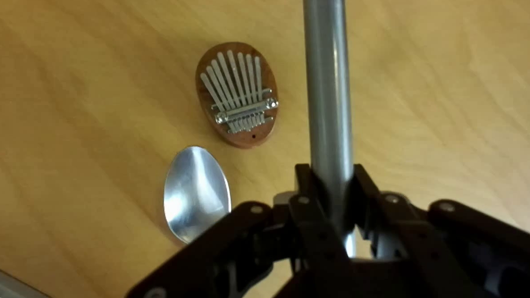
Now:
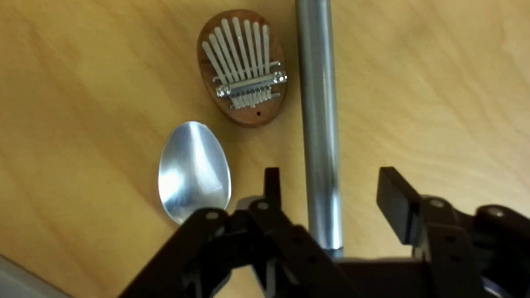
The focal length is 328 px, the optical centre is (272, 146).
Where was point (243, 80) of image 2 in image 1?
[239, 107]
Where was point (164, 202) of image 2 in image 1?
[169, 222]
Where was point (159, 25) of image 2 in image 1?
[159, 57]
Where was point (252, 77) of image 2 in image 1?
[246, 104]
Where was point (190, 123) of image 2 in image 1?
[192, 148]
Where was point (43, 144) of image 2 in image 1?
[53, 172]
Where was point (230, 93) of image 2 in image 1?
[228, 119]
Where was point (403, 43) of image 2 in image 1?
[381, 66]
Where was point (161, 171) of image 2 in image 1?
[167, 193]
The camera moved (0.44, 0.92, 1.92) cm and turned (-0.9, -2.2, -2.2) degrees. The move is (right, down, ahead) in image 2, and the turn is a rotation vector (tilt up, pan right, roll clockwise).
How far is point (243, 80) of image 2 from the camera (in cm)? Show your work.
Same point in image 1: (239, 107)
Lens distortion: small
Corrected for the turn = (239, 107) rotated by (0.9, 2.2, 2.2) degrees = (253, 101)
Parallax in y = 101 - 80 = 21 px
Pixels from centre = 101 - 146 = -45 px
Depth = (focal length * move down - pixels from centre * move ahead) / parallax = (328 * 0.92 - (-45) * 1.92) / 21 = (301.76 - (-86.4)) / 21 = 388.16 / 21 = 18.5 cm
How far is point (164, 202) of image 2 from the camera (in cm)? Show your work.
Same point in image 1: (169, 222)
Lens distortion: small
Corrected for the turn = (169, 222) rotated by (0.9, 2.2, 2.2) degrees = (180, 212)
Parallax in x = 180 - 164 = 16 px
Pixels from centre = 180 - 272 = -92 px
Depth = (focal length * move right - pixels from centre * move ahead) / parallax = (328 * 0.44 - (-92) * 1.92) / 16 = (144.32 - (-176.64)) / 16 = 320.96 / 16 = 20.1 cm
